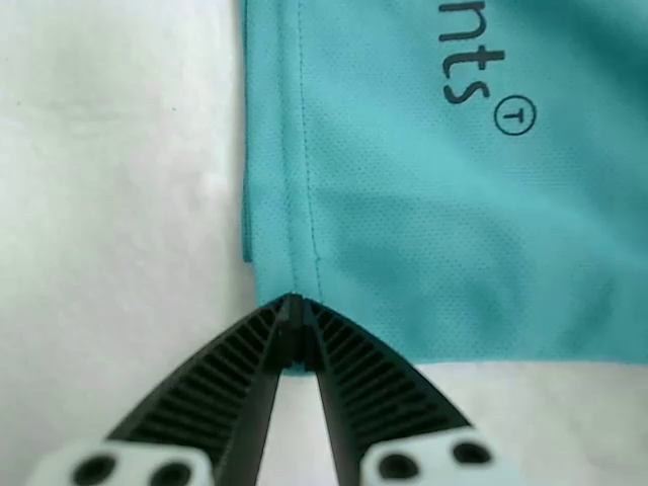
| depth to the point at (220, 429) | 8.1cm |
| the point at (349, 365) depth estimate | 9.7cm |
| front-most of the point at (404, 439), the point at (416, 45) | The point at (404, 439) |
| the point at (519, 28) range from camera | 13.2cm |
| camera depth of the point at (634, 313) | 12.5cm |
| estimated depth of the point at (387, 318) | 13.6cm |
